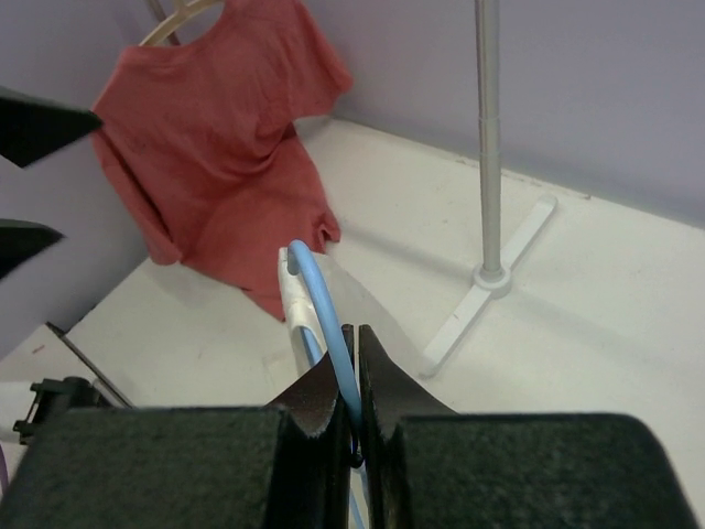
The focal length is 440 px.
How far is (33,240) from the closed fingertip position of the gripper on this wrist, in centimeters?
18.2

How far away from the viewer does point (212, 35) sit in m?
0.65

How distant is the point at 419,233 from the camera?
2.484 feet

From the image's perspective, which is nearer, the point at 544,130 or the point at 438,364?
the point at 438,364

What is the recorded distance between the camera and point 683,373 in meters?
0.54

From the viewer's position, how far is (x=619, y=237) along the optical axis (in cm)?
67.6

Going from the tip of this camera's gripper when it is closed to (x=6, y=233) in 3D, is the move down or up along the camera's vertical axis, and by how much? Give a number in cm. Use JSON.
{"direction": "up", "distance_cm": 3.7}

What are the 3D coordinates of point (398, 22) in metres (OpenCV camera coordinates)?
(0.064, -0.427, 0.739)

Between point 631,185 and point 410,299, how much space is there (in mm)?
411

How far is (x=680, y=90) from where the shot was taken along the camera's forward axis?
0.56 metres

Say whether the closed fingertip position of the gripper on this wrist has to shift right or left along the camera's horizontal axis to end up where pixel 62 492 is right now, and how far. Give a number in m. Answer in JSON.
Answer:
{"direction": "left", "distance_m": 0.020}

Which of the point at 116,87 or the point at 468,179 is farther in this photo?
the point at 468,179

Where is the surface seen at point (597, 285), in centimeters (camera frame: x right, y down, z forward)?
(34.9, 2.2, 63.5)

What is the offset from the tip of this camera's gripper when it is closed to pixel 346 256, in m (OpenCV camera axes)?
(-0.024, -0.044, 0.609)

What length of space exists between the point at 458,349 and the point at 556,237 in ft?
0.83

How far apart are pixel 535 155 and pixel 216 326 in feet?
2.08

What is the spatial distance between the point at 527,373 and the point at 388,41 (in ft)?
2.02

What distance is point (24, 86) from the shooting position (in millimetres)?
631

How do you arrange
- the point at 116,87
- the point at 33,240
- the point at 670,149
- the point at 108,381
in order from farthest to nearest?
the point at 108,381, the point at 670,149, the point at 116,87, the point at 33,240

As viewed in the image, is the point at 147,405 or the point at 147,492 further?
the point at 147,405

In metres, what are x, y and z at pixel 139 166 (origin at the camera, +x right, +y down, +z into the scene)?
(-0.333, -0.157, 0.646)

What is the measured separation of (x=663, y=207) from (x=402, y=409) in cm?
78.6

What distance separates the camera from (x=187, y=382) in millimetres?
673

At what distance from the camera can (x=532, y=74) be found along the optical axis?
2.185 ft

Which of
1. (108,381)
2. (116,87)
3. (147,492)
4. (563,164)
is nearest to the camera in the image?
(147,492)

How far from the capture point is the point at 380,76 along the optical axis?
0.86 meters

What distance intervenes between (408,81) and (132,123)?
49.0cm
